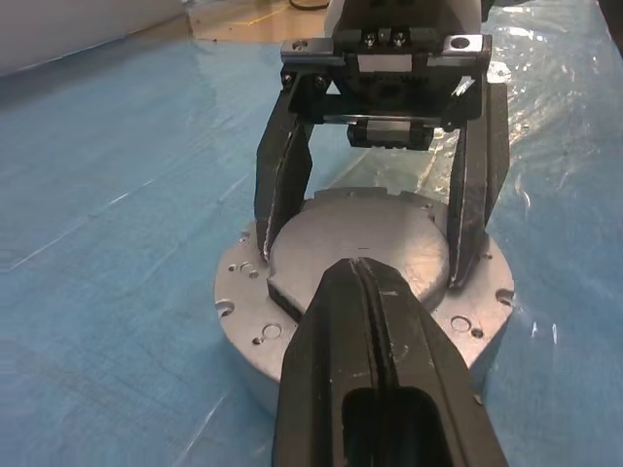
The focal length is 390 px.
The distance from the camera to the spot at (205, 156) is 27.7 centimeters.
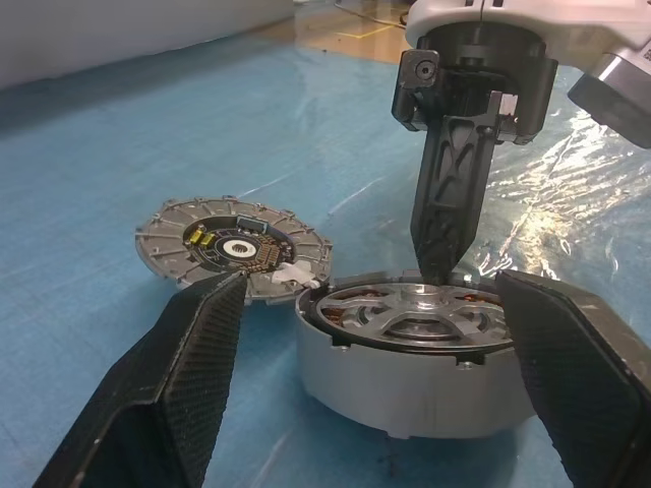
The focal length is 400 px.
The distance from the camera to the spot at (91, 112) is 44.0 centimeters.
